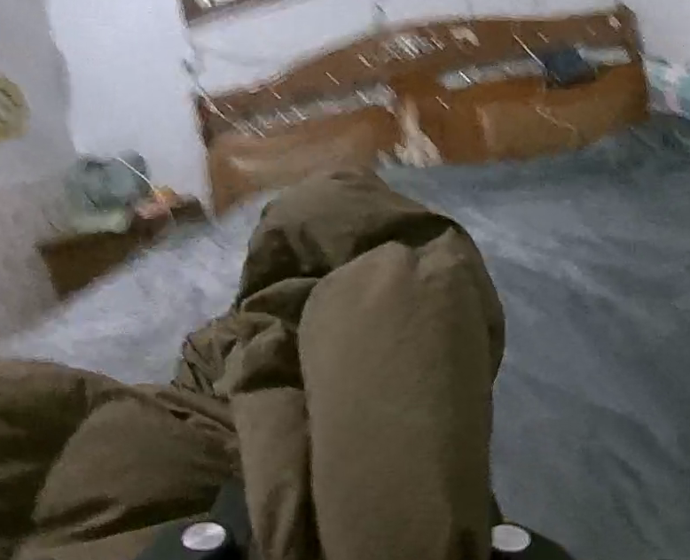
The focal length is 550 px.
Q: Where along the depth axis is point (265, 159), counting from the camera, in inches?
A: About 89.2in from the camera.
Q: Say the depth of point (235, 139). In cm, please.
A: 233.9cm from the camera.
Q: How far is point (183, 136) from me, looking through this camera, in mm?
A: That's 2461mm.
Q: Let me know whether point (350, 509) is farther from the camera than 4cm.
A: yes
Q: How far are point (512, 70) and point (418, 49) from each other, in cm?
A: Around 40.0cm, point to point.
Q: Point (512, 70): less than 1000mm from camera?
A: no
